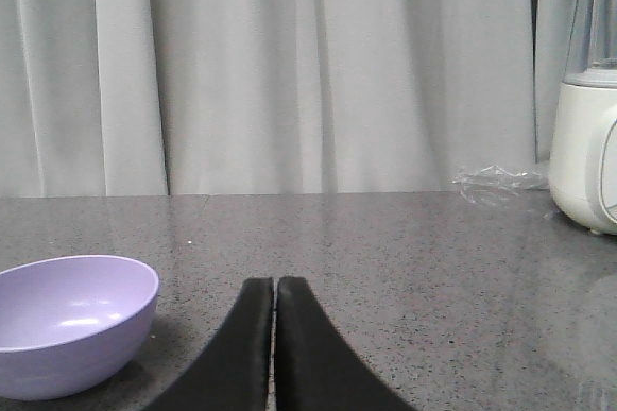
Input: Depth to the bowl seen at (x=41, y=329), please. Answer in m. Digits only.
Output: 0.384
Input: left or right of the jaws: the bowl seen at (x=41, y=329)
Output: left
